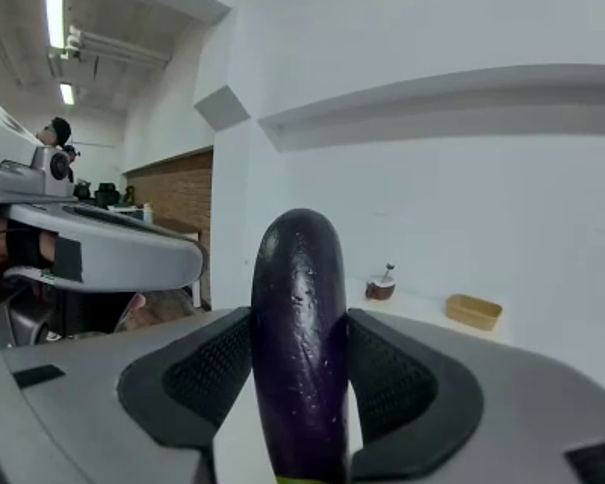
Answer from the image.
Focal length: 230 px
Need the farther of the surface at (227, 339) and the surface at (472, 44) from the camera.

surface at (472, 44)

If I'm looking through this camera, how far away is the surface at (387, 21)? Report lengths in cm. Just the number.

54.8

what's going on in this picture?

a gripper with dark textured pads is holding a purple eggplant in a white-walled room, with a small brown pot and a tan tray on a white surface behind it and another robot arm off to the left.

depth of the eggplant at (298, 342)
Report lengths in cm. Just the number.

10.0

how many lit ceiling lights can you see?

there are two lit ceiling lights.

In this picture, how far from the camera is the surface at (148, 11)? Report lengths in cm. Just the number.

151.8

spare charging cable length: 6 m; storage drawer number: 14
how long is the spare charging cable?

the spare charging cable is 6 m long.

